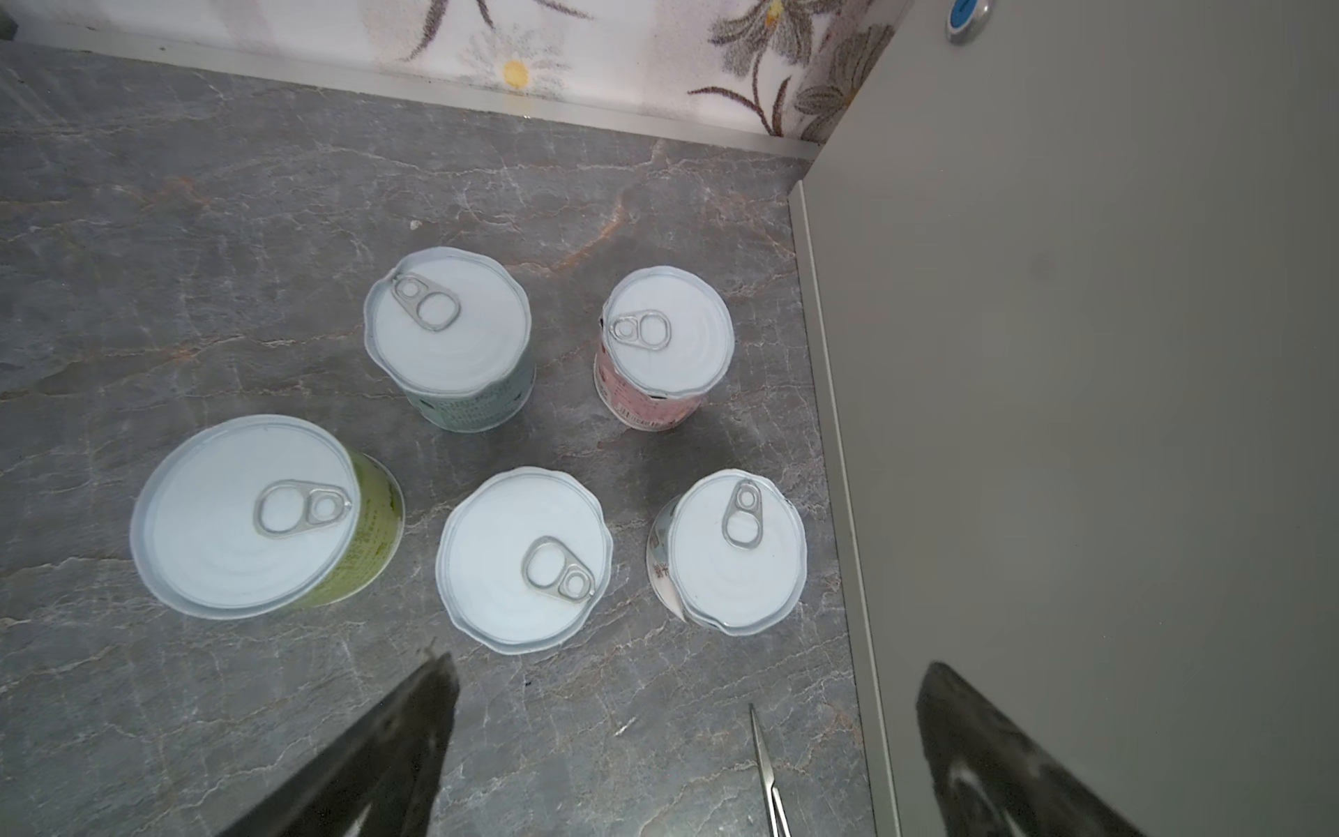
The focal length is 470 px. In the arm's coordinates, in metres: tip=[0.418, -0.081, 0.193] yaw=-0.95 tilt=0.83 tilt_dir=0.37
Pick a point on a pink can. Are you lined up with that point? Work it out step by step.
Pink can: pixel (667, 329)
Spot straight below the gripper: (593, 620)
Offset right in the image ≈ 0.026 m
Offset up in the image ≈ 0.143 m
Image right, in the arm's axes = (cos(yaw), sin(yaw)) = (cos(-0.95), sin(-0.95)) = (0.582, -0.813)
Image up, in the arm's axes = (-sin(yaw), cos(yaw)) = (0.813, 0.582)
Move = offset right × image right + offset up × image up = 0.026 × (0.582, -0.813) + 0.143 × (0.813, 0.582) = (0.131, 0.062) m
New position = tip + move = (0.418, -0.081) + (0.131, 0.062) = (0.549, -0.019) m
Length of the move = √(0.131² + 0.062²) = 0.145 m
Lined up (within 0.02 m)? 0.145 ≥ 0.02, so no
